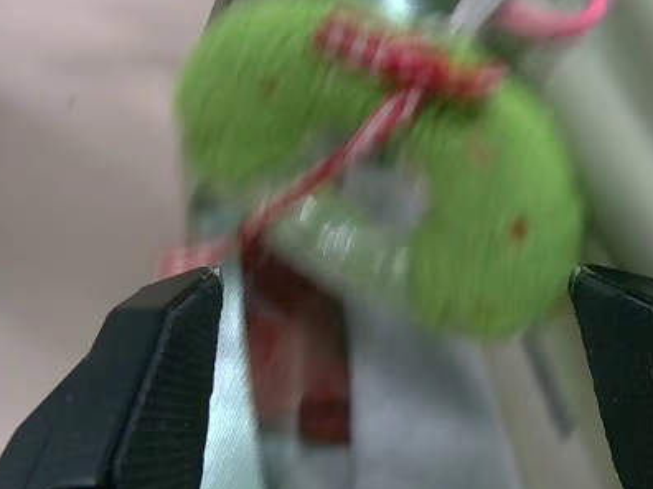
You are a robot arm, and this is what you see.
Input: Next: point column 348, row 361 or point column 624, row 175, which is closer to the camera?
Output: Point column 624, row 175
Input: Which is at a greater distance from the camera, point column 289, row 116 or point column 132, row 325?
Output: Point column 289, row 116
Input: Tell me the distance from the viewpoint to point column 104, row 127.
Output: 251 mm
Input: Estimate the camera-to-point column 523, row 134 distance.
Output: 99 mm
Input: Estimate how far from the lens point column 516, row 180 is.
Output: 98 mm
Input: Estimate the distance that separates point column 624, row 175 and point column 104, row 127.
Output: 200 mm
